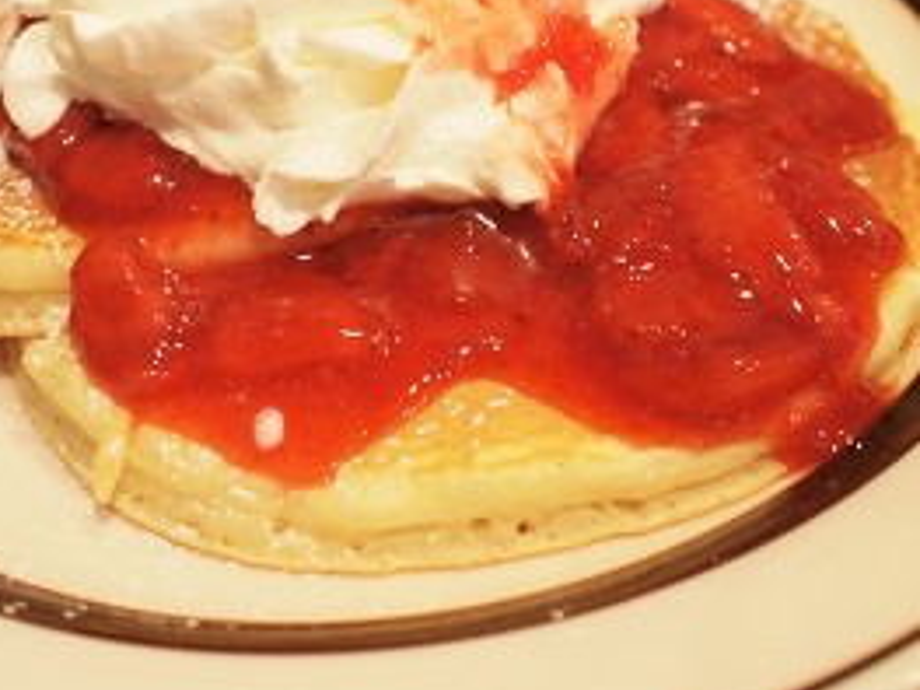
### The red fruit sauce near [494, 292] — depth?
36.8 centimetres from the camera.

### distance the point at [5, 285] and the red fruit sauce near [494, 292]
About 7.6 centimetres, straight-line.

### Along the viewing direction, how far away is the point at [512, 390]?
Roughly 36.5 centimetres.

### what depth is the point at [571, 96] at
It's about 38.0 centimetres away.

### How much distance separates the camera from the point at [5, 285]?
Roughly 38.9 centimetres from the viewpoint.

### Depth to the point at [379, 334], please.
I'd estimate 36.5 centimetres.

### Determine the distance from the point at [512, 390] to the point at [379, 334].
My estimate is 2.1 centimetres.

